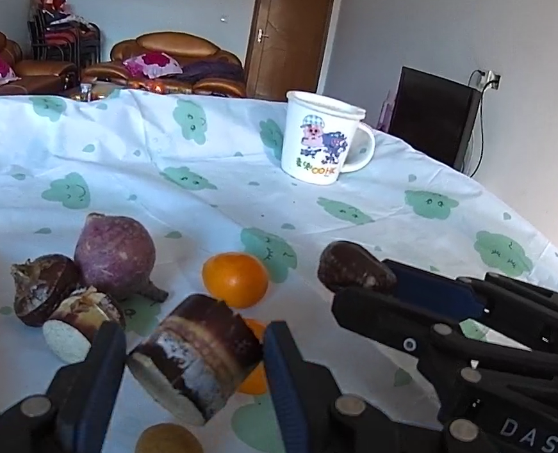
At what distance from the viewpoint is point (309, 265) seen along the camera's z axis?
0.966 feet

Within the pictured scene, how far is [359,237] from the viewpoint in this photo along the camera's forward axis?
373 mm

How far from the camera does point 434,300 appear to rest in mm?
177

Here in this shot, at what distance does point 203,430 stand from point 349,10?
14.345ft

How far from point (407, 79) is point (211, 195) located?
6.645 feet

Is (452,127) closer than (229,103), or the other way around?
(229,103)

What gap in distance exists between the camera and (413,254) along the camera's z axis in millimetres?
370

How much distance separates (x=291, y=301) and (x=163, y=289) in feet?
0.272

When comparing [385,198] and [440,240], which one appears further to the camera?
[385,198]

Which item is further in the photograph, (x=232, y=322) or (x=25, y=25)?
(x=25, y=25)

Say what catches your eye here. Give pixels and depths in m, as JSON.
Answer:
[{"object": "purple round root", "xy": [114, 253], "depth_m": 0.190}, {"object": "table", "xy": [139, 153], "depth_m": 0.419}]

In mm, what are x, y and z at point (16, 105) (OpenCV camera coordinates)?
(-277, -137, 342)

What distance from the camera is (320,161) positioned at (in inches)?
18.35

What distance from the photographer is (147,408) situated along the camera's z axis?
157mm

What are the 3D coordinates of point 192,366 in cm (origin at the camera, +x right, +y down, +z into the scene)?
(-2.3, 3.9, 10.0)

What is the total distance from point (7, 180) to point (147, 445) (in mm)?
306

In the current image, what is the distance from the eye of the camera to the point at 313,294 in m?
0.263

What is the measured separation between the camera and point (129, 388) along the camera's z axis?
163 millimetres
